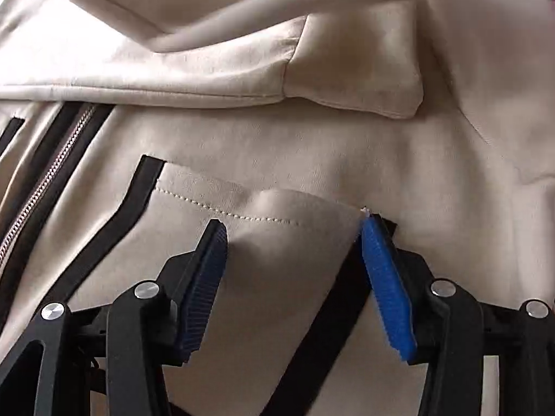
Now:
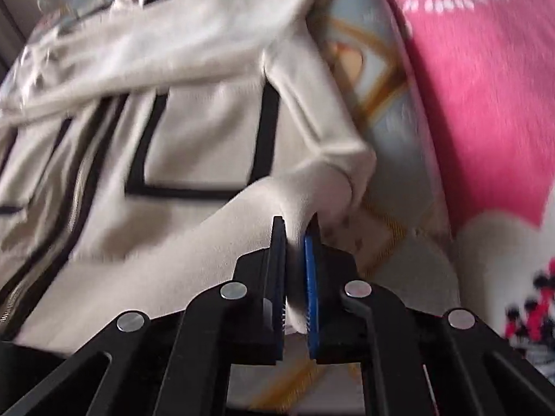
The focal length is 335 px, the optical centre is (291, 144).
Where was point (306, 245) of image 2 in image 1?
on the gripper
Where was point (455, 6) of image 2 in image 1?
out of view
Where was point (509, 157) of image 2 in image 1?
out of view
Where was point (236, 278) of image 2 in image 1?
on the gripper
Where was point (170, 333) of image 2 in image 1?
on the gripper
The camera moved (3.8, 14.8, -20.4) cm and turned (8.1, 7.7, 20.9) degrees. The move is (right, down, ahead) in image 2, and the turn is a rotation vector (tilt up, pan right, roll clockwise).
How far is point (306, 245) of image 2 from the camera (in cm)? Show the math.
Match in image 1: it moves with the camera, so can't triangulate
Depth by eye ≈ 10.4 cm
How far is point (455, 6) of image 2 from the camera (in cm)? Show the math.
Match in image 1: out of view, so can't triangulate
Depth by eye ≈ 30.8 cm
